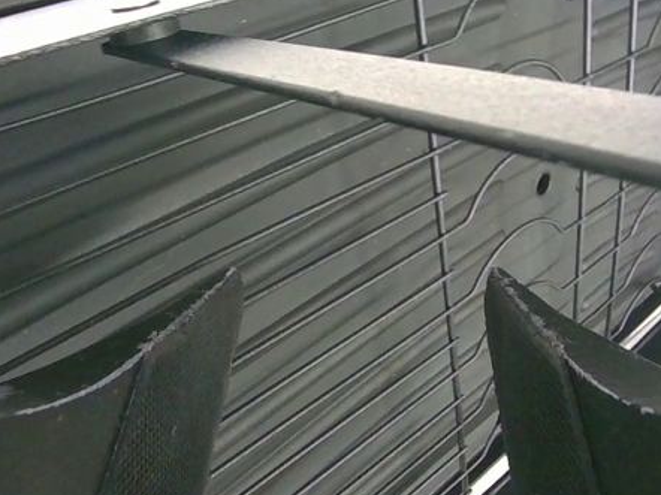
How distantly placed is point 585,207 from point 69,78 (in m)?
0.279

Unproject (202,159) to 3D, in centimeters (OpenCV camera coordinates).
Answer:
(-3.9, -2.8, 18.5)

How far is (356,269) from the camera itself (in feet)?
0.792

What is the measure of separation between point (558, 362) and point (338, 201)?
0.480 ft

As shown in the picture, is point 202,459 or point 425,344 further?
point 425,344

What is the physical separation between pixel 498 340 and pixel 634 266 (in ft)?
1.026

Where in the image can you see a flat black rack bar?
[501,100]

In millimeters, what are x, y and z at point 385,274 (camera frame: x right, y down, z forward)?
(24, 11, 249)

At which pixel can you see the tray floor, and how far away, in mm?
(274, 219), 209 mm

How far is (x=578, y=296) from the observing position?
35.6 centimetres

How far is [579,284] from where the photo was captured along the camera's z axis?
0.351 m

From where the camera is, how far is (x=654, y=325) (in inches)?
15.85

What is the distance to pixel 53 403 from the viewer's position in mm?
74

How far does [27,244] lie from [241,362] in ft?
0.279

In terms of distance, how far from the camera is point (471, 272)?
0.288 meters

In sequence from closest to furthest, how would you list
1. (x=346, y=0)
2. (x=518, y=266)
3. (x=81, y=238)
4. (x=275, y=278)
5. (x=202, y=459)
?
(x=202, y=459) < (x=81, y=238) < (x=346, y=0) < (x=275, y=278) < (x=518, y=266)

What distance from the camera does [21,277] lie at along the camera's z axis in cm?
16.7

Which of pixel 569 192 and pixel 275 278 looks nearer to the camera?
pixel 275 278

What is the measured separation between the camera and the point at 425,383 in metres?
0.294
